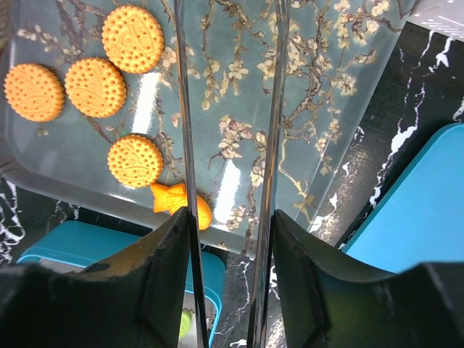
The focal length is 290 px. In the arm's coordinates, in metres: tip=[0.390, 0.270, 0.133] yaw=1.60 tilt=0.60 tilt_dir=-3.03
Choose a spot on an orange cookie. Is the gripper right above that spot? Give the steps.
Orange cookie: pixel (133, 34)
Spot straight below the gripper: (239, 164)
Gap right in the image: about -0.081 m
Gap up in the image: about 0.106 m
Image right, in the arm's axes = (cos(yaw), sin(yaw)) = (cos(1.60), sin(1.60)) = (-0.029, 1.000)
Image up, in the arm's axes = (-sin(yaw), cos(yaw)) = (-1.000, -0.029)
Move = gap right * image right + gap up * image up = -0.081 * (-0.029, 1.000) + 0.106 * (-1.000, -0.029) = (-0.104, -0.084) m
Goal = tip + move = (0.390, 0.270) + (-0.104, -0.084) = (0.286, 0.186) m
Distance to move = sqrt((-0.104)^2 + (-0.084)^2) = 0.134 m
Lined up (within 0.02 m)? 0.134 >= 0.02, so no
